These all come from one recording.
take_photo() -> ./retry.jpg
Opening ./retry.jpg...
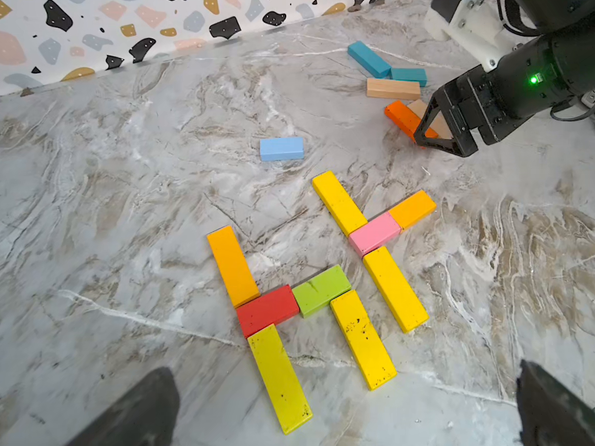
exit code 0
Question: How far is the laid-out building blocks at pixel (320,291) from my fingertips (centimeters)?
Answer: 28.6cm

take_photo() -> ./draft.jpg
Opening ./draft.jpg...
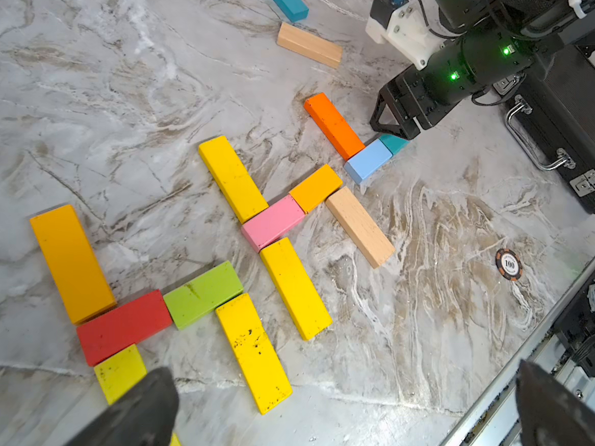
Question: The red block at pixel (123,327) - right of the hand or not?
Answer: no

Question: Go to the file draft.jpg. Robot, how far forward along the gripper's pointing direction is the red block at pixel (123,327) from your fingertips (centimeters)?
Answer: 13.2cm

